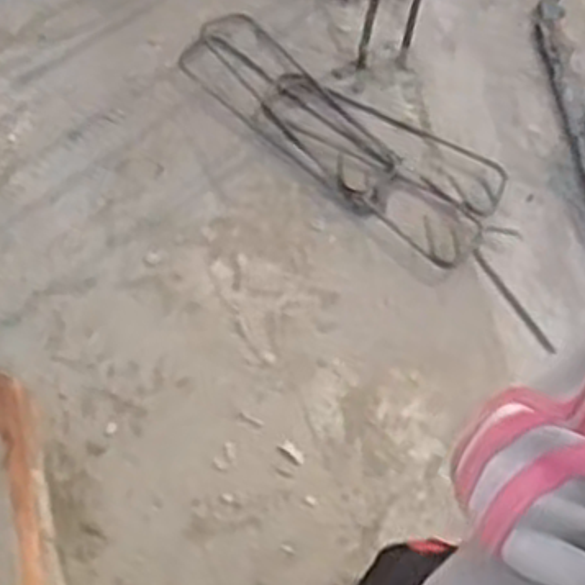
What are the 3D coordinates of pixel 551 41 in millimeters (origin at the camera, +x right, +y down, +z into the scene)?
(383, -371, 1736)

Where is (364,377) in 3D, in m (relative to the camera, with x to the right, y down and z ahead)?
(0.089, 0.105, 1.467)

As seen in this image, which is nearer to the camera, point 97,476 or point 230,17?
point 97,476

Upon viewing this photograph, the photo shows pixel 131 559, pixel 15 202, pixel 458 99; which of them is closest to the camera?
pixel 131 559

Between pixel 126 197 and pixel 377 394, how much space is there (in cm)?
41.4

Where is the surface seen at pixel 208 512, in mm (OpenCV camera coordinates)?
(-97, 253, 1369)

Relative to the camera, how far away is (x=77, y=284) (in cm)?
147.9

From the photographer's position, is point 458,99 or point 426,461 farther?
point 458,99

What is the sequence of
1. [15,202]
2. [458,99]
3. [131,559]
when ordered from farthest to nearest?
[458,99], [15,202], [131,559]

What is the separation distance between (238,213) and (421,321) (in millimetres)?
277

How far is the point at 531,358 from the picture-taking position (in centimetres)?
153.6

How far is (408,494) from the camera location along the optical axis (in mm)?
1417

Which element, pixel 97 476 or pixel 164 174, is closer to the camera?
pixel 97 476

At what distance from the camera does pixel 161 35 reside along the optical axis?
163.6 cm

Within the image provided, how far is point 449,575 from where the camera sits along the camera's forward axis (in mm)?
449

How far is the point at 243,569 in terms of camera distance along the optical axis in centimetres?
134.8

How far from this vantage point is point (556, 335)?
1548 mm

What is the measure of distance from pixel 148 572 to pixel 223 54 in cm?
71.5

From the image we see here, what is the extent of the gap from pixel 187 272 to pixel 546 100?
1.978 feet

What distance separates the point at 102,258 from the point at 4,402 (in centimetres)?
27.5

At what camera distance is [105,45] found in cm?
162.1

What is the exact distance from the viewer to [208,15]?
1663mm

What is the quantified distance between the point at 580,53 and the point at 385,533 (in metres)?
0.789
